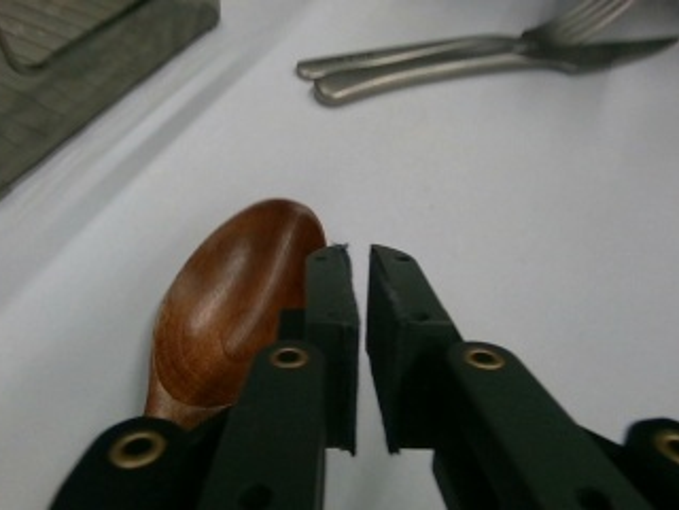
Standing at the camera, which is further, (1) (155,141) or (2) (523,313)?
(1) (155,141)

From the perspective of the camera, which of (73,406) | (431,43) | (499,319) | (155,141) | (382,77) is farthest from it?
(431,43)

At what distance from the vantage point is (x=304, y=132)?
0.189 metres

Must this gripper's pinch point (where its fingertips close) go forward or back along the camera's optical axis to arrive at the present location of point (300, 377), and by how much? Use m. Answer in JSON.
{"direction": "back", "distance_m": 0.051}

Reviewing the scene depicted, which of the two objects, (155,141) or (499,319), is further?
(155,141)

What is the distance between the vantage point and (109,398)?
118 mm

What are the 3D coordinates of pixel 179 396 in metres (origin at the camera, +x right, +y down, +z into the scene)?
(-0.035, 0.031, 0.098)

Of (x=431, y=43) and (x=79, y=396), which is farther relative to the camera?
(x=431, y=43)

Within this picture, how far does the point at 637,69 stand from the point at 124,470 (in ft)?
0.990

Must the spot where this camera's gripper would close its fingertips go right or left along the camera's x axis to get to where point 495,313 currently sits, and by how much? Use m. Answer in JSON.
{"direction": "right", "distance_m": 0.046}

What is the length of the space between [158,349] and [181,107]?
11.7 centimetres

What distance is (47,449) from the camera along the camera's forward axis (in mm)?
109

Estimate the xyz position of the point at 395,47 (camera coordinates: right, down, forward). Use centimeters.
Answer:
(2.7, -10.2, 22.8)

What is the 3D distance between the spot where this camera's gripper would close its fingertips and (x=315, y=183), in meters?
0.070

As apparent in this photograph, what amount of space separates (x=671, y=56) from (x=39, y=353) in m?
0.336

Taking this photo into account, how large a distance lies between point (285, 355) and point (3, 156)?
13.3cm

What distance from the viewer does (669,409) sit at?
14.1 centimetres

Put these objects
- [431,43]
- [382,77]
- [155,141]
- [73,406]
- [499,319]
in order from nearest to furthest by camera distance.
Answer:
[73,406] < [499,319] < [155,141] < [382,77] < [431,43]

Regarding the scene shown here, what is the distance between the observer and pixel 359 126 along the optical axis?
19.6cm

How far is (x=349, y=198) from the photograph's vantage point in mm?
171

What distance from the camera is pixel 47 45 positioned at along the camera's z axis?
0.465 feet

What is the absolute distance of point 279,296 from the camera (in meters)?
0.103

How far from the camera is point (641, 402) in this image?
0.462 ft

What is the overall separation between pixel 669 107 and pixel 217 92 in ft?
0.724

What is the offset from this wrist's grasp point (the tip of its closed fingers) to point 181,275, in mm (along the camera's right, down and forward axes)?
(-43, -3, -3)

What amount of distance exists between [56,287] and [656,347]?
190 mm

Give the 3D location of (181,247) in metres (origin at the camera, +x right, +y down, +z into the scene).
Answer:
(-0.052, -0.002, 0.148)
